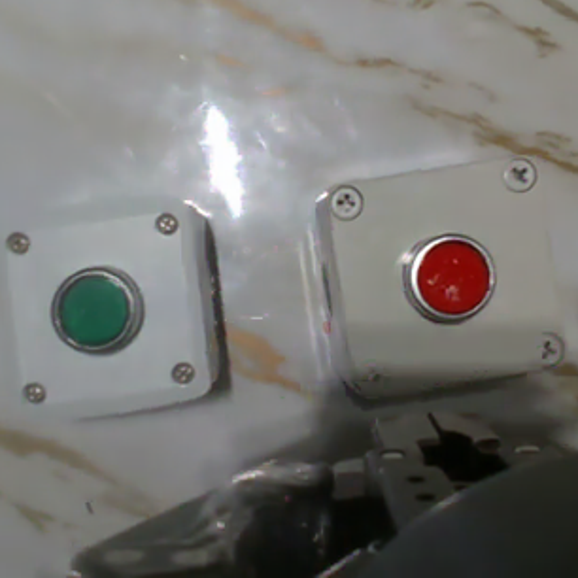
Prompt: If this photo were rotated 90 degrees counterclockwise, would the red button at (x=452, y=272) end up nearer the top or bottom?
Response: top

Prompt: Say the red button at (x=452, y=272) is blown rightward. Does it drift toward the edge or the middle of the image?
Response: the edge

